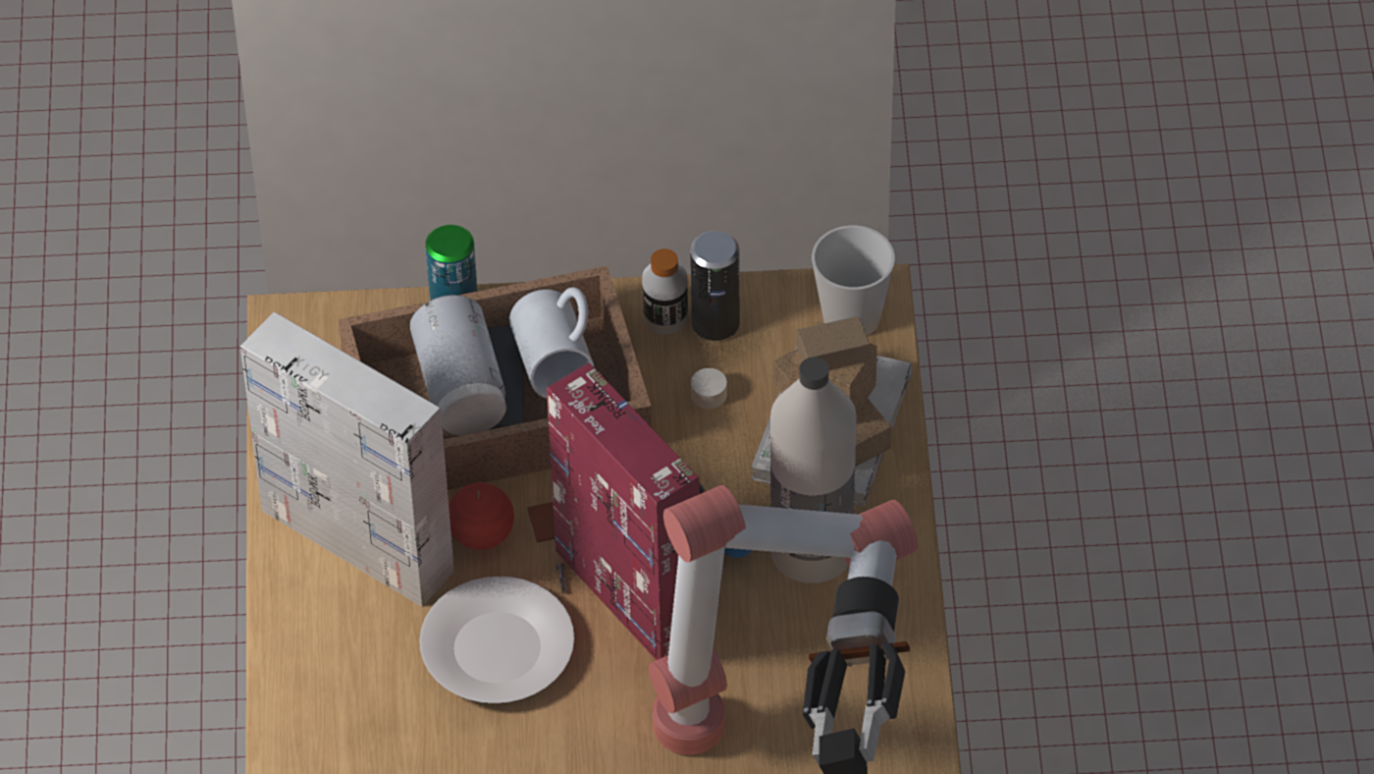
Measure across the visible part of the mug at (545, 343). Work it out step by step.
True size ≈ 7.5 cm
Endpoints: (521, 352), (584, 329)
Size in pixels = √((584 - 521)² + (352 - 329)²) = 67 px
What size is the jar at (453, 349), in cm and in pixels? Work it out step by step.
True size ≈ 15.1 cm
Endpoints: (439, 298), (477, 431)
Size in pixels = √((477 - 439)² + (431 - 298)²) = 138 px
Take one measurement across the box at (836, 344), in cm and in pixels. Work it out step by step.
True size ≈ 7.4 cm
Endpoints: (799, 353), (867, 337)
Size in pixels = √((867 - 799)² + (353 - 337)²) = 70 px
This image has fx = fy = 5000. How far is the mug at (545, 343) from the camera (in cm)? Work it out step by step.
Depth = focal length · true size / size in pixels = 5000 · 7.5 / 67 = 559.7 cm
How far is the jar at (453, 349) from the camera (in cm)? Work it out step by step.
Depth = focal length · true size / size in pixels = 5000 · 15.1 / 138 = 547.1 cm
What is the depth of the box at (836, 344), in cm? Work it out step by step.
Depth = focal length · true size / size in pixels = 5000 · 7.4 / 70 = 528.6 cm
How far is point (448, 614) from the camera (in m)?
5.261
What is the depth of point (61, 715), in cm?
621.7
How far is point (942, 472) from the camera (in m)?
6.433
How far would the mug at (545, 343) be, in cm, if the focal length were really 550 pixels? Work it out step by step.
Depth = focal length · true size / size in pixels = 550 · 7.5 / 67 = 61.6 cm
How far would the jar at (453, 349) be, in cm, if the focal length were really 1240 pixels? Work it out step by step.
Depth = focal length · true size / size in pixels = 1240 · 15.1 / 138 = 135.7 cm
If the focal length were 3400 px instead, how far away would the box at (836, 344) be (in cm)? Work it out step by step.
Depth = focal length · true size / size in pixels = 3400 · 7.4 / 70 = 359.4 cm
